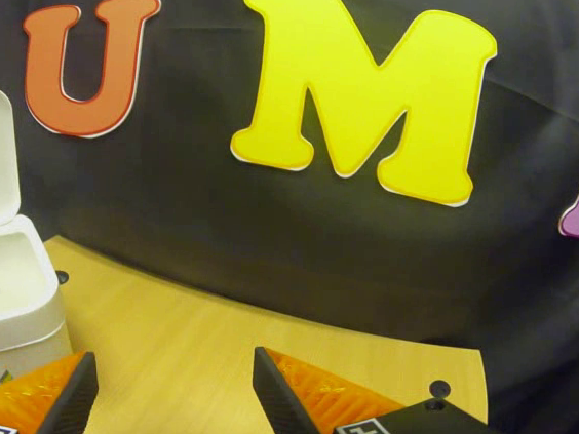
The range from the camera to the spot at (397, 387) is 21.0 inches.
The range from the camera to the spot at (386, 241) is 19.6 inches.
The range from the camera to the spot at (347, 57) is 15.3 inches.
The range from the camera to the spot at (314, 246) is 20.8 inches.
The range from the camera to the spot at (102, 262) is 26.3 inches.
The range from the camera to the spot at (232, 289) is 25.1 inches.
